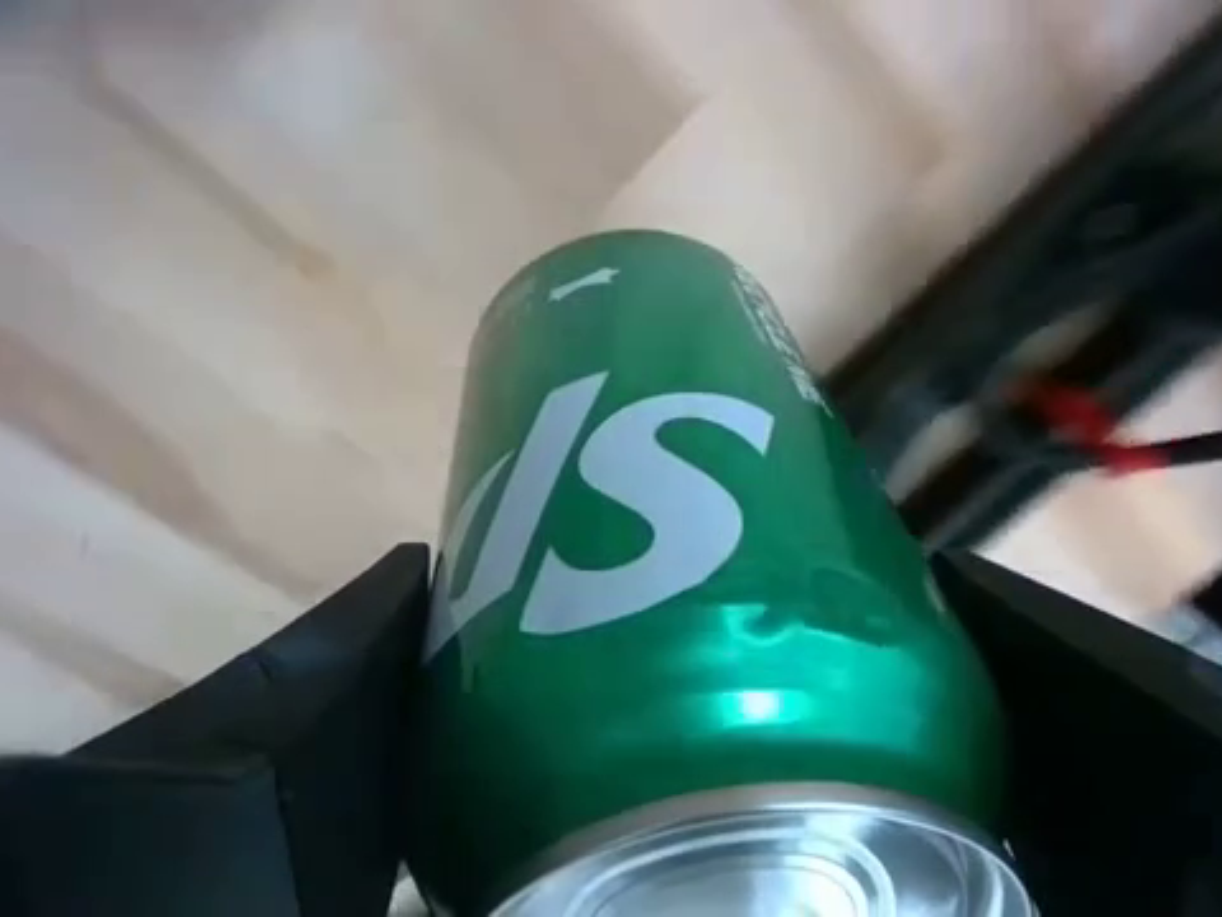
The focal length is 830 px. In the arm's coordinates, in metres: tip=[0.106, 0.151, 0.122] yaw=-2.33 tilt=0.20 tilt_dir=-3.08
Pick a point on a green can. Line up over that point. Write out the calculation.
Green can: at (668, 587)
Going straight down, the gripper lands at: (716, 591)
Gap right in the image ~ -0.012 m
Gap up in the image ~ 0.023 m
Image right, in the arm's axes = (cos(yaw), sin(yaw)) = (cos(-2.33), sin(-2.33)) = (-0.688, -0.725)
Image up, in the arm's axes = (-sin(yaw), cos(yaw)) = (0.725, -0.688)
Move = gap right * image right + gap up * image up = -0.012 * (-0.688, -0.725) + 0.023 * (0.725, -0.688) = (0.025, -0.007) m
New position = tip + move = (0.106, 0.151) + (0.025, -0.007) = (0.131, 0.144) m
Distance to move = sqrt(0.025**2 + (-0.007)**2) = 0.026 m
Lined up to begin with (within 0.02 m)? 0.026 >= 0.02, so no
